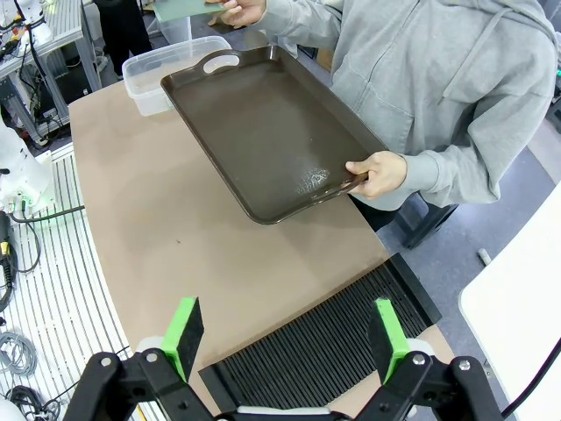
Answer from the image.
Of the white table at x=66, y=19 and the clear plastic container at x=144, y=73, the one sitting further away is the white table.
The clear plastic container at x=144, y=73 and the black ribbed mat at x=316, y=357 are 924 millimetres apart.
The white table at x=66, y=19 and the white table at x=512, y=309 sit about 2267 millimetres from each other.
